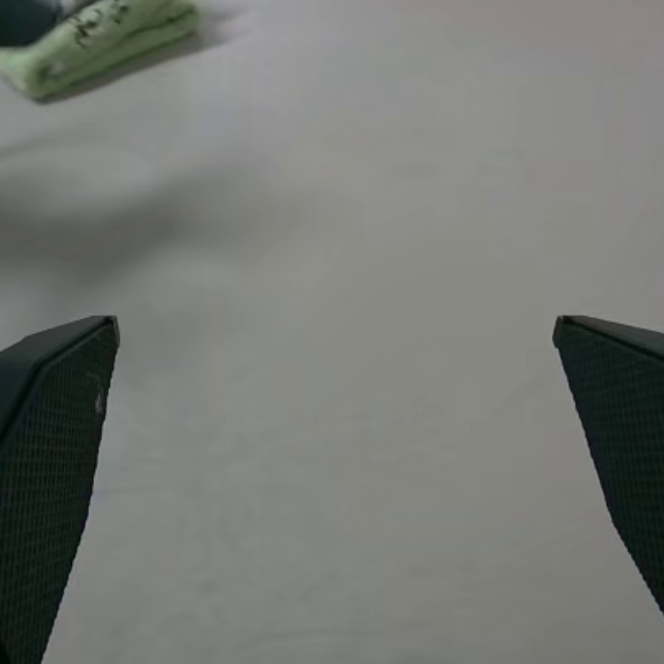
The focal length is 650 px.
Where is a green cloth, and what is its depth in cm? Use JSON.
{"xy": [143, 15], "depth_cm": 47.0}
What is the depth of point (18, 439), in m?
0.067
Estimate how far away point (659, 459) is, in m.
0.077
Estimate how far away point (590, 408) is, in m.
0.093
